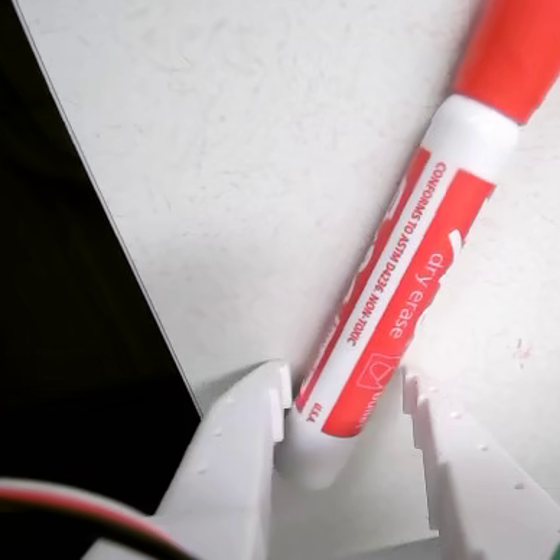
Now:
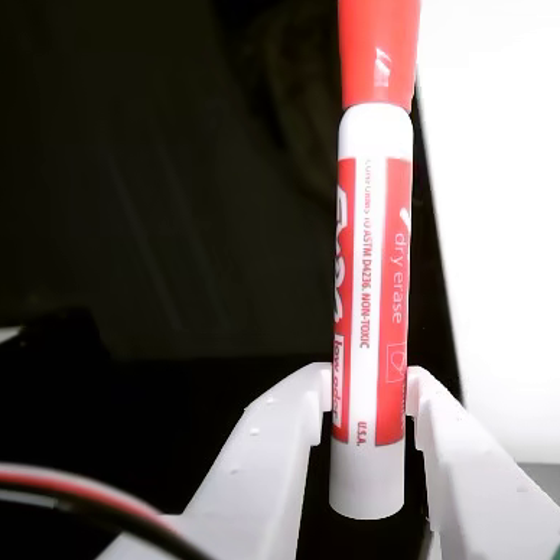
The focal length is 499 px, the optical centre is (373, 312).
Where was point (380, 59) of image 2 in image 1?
moved
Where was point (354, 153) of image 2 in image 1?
moved
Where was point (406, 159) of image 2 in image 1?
moved
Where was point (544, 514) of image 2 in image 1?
on the gripper
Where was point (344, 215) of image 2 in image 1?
moved
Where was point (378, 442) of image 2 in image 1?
moved
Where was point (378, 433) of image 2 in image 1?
moved
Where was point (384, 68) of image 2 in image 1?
moved
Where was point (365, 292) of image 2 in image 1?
moved
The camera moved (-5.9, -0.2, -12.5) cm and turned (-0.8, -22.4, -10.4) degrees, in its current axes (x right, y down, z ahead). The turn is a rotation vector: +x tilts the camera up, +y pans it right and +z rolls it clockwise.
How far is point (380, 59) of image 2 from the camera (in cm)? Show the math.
In image 1: it moved, so can't triangulate
Depth ≈ 14.0 cm
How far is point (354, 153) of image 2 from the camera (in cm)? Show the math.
In image 1: it moved, so can't triangulate
Depth ≈ 14.3 cm
